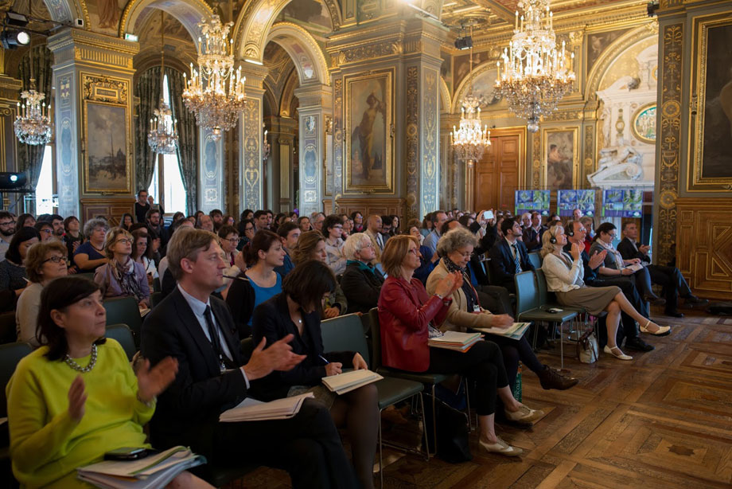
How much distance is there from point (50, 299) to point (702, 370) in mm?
5232

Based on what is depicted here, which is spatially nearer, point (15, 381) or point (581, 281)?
point (15, 381)

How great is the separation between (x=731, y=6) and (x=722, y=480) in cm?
698

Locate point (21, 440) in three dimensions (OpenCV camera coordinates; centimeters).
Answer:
(-108, 62, 177)

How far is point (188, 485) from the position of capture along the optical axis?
1910 millimetres

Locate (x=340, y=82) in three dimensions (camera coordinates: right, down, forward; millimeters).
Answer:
(-472, -3049, 10625)

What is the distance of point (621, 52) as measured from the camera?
564 inches

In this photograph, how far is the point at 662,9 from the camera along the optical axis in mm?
8180

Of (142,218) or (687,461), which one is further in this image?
(142,218)

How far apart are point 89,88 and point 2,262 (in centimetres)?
702

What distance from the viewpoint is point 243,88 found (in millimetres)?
11109

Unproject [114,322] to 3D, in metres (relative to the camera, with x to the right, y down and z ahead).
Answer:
(-1.63, 0.50, 3.67)

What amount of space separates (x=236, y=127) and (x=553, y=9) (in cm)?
872

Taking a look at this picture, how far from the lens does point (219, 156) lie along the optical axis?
13.2 meters

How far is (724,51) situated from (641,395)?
5.67 m

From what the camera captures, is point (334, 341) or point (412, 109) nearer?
point (334, 341)

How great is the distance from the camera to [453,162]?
692 inches

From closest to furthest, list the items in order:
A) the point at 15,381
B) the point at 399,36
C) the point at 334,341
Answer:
the point at 15,381
the point at 334,341
the point at 399,36

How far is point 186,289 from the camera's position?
2303 mm

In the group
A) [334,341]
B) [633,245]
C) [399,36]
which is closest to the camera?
[334,341]

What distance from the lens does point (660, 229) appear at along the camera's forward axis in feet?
27.4

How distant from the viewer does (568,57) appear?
14867mm

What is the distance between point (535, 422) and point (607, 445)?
0.49 metres
